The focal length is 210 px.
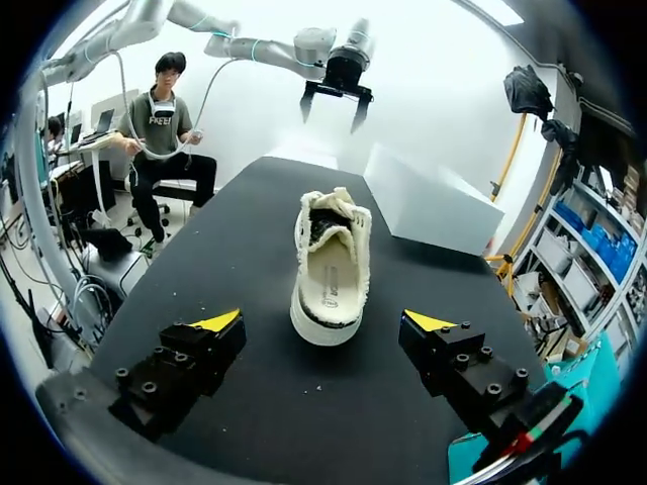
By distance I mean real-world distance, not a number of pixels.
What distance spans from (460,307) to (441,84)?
1.669 metres

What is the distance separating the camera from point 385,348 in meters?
0.211

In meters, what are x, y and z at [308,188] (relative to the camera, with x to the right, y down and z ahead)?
(-0.041, -0.134, 0.531)

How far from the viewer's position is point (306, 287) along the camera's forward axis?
0.210 metres

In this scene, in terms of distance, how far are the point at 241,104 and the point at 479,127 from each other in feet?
6.286

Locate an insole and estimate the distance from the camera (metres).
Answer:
[332, 278], 0.248 metres

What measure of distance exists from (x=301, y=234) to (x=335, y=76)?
31.6cm

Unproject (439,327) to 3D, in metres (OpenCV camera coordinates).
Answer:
(0.048, 0.036, 0.074)

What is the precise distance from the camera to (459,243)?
1.431ft

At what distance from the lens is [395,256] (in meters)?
0.369

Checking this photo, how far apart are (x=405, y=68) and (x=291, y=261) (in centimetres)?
163.0

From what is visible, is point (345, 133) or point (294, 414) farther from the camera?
point (345, 133)

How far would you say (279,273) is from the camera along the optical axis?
27.2 centimetres

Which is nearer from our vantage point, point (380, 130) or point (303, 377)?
point (303, 377)

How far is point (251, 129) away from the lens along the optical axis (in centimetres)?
140.8

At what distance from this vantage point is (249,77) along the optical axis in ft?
3.764

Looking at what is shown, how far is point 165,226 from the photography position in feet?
4.393

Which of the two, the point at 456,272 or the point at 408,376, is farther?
the point at 456,272
